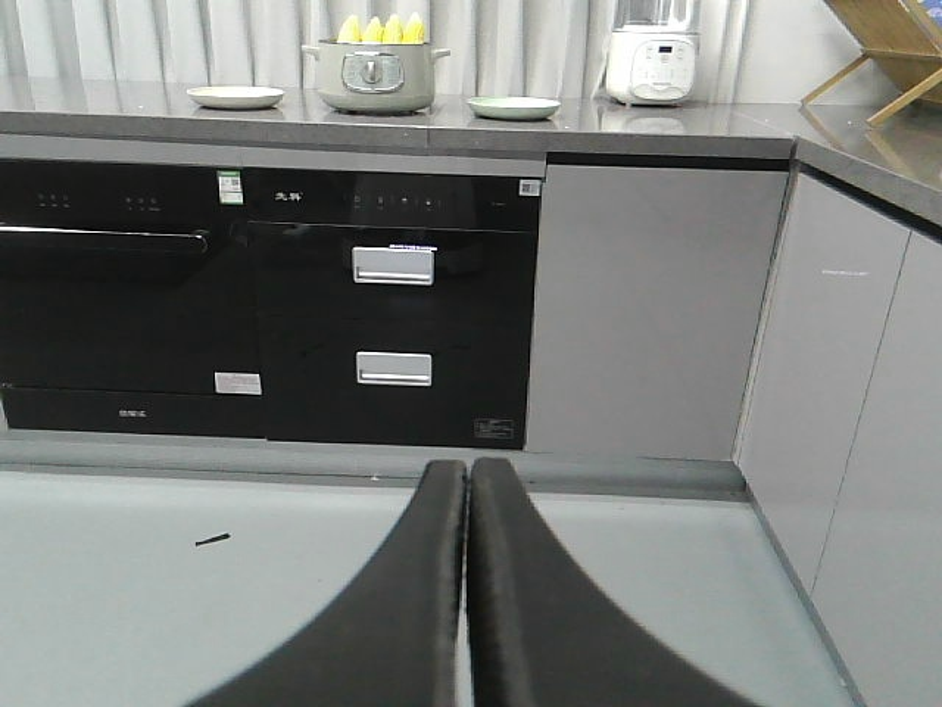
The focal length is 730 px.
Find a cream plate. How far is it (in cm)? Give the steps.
Location: (214, 96)
Edge pixels: (192, 97), (281, 97)
Span in the image = 281 − 192 = 89 px
True span ≈ 17.8 cm
Depth = focal length × true span ÷ span in the image = 730 × 17.8 ÷ 89 = 146.0 cm
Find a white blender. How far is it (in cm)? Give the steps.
Location: (655, 37)
Edge pixels: (610, 52), (696, 52)
Span in the image = 696 − 610 = 86 px
True span ≈ 20.2 cm
Depth = focal length × true span ÷ span in the image = 730 × 20.2 ÷ 86 = 171.5 cm
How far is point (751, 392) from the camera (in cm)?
156.9
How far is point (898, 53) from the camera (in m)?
1.669
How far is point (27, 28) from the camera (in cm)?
194.5
